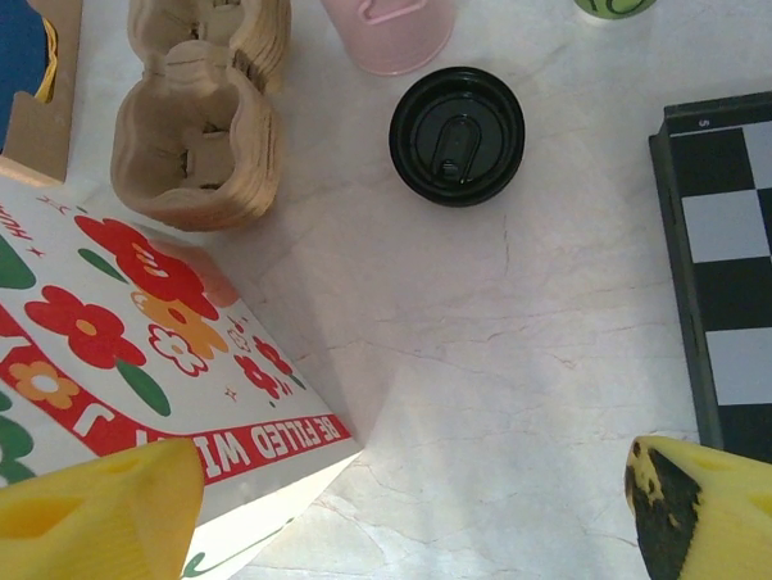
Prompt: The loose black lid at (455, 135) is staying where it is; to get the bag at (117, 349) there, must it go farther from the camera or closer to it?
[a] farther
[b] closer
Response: a

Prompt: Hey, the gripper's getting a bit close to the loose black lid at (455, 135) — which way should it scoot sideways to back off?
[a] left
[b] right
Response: a

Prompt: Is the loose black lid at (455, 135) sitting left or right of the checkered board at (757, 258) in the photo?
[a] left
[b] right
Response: a

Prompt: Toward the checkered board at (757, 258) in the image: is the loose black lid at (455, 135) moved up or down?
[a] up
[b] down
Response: b

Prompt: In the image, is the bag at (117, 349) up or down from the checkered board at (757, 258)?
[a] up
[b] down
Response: b

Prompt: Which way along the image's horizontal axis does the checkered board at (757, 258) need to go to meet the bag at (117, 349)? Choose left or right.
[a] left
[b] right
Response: a

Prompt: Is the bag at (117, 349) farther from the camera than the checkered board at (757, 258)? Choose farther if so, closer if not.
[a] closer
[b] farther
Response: a

